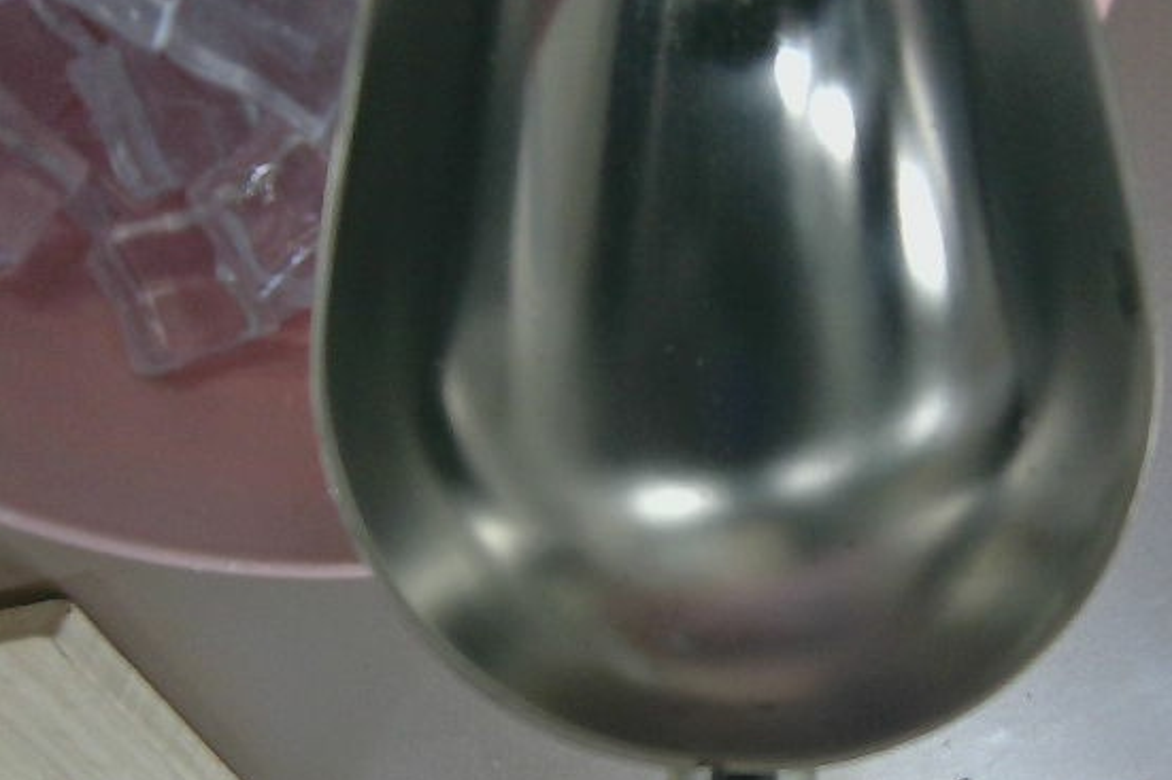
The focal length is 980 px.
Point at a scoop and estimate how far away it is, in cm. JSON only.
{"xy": [737, 347], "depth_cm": 12.8}
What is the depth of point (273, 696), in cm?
33.8
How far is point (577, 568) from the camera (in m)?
0.12
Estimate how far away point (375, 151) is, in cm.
11.5
